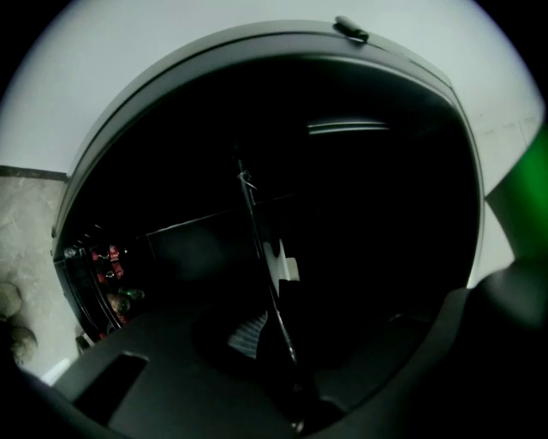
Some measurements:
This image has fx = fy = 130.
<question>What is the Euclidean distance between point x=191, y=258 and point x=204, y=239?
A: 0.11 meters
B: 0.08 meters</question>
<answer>B: 0.08 meters</answer>
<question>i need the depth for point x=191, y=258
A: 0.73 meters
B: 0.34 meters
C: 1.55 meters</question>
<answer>B: 0.34 meters</answer>
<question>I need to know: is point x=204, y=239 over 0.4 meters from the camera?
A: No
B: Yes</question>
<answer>A: No</answer>
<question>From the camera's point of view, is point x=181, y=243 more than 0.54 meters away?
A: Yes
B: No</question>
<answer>B: No</answer>
